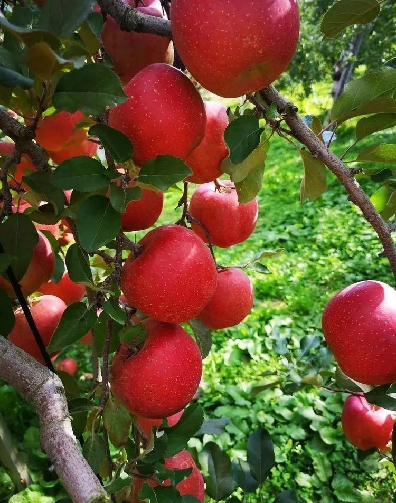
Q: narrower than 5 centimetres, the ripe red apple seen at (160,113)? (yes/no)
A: No
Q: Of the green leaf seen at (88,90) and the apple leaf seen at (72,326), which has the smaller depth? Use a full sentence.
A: Comparing the green leaf seen at (88,90) with the apple leaf seen at (72,326), the nearer to the camera is the green leaf.
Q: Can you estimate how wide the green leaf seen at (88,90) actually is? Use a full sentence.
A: Measured across, the green leaf seen at (88,90) comes to 4.0 centimetres.
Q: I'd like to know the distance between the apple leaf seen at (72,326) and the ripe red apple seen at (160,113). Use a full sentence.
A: The segment joining the apple leaf seen at (72,326) and the ripe red apple seen at (160,113) has a length of 21.3 centimetres.
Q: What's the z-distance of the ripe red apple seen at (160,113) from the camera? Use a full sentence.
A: The depth of the ripe red apple seen at (160,113) is 63.6 centimetres.
